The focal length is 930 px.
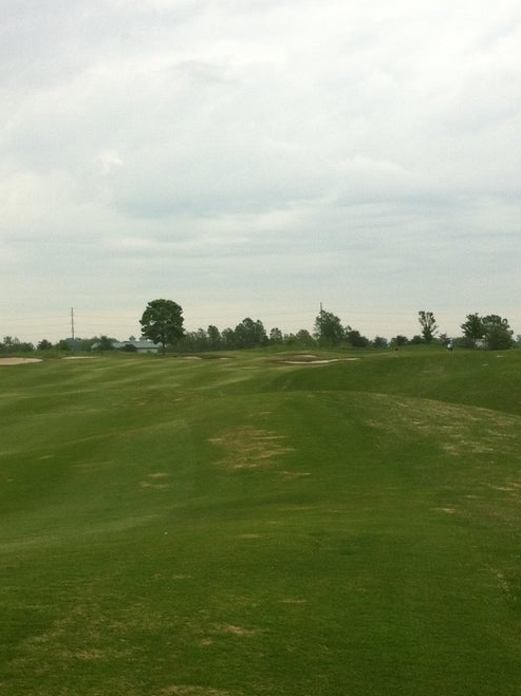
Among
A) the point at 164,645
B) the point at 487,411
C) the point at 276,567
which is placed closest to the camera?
the point at 164,645

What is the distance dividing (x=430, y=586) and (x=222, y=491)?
13.6 m

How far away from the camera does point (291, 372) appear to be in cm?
7353

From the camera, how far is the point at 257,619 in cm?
1352

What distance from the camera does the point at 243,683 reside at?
1124cm

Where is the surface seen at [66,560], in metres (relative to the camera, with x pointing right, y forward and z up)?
(-3.65, 17.07, -3.99)

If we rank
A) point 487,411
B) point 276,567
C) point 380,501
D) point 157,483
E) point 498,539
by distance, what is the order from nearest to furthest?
point 276,567 < point 498,539 < point 380,501 < point 157,483 < point 487,411

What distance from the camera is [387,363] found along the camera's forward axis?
72.2 meters

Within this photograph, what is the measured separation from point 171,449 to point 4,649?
2475cm

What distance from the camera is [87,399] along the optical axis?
65.4 meters

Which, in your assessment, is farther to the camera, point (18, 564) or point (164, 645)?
point (18, 564)

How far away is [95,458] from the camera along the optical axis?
35.8m

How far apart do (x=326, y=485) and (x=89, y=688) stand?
18.6 m

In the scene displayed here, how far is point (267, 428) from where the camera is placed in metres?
39.3

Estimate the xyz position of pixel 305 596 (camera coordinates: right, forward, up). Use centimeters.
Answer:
(75, 1488, -409)

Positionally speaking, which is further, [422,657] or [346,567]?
[346,567]

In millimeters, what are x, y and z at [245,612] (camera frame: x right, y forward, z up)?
(-230, 13834, -4053)

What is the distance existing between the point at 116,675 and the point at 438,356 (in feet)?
214

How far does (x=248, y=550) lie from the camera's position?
703 inches

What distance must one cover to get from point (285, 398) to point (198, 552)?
2832cm

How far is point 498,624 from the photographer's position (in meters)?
13.9

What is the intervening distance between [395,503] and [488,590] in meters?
9.74

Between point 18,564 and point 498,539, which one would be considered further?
point 498,539
